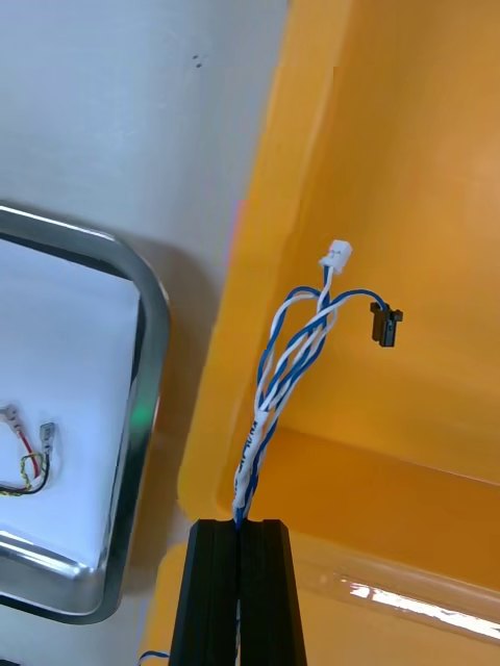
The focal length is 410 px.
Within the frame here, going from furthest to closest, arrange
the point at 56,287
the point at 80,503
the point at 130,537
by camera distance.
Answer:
the point at 80,503 > the point at 130,537 > the point at 56,287

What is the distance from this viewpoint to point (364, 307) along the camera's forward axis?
0.20m

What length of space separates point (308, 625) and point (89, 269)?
0.20 meters

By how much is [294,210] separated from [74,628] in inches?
14.35

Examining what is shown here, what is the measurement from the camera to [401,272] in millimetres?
187

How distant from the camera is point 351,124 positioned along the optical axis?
0.17 m

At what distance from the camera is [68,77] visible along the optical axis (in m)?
0.18

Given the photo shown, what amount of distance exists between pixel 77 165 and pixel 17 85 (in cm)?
4.1

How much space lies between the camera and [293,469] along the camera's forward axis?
0.20m

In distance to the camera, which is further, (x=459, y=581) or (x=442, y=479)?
(x=442, y=479)

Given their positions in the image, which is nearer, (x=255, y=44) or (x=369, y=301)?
(x=255, y=44)

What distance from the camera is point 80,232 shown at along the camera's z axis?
0.551ft

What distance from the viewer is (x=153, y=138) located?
0.600 ft

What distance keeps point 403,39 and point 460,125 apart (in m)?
0.04

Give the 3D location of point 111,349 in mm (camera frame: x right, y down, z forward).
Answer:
(-68, 9, 217)

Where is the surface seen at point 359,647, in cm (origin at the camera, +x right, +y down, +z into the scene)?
(5.6, 15.0, 19.3)

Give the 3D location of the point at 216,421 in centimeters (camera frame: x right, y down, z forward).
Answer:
(-0.9, 3.3, 15.2)

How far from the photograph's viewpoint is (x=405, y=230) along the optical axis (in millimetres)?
181

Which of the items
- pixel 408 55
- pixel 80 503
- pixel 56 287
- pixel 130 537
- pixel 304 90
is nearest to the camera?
pixel 304 90

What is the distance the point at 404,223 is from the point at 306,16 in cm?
10.0

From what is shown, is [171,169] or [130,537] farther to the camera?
[130,537]

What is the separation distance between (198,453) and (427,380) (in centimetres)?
12.0

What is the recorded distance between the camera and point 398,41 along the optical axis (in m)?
0.16
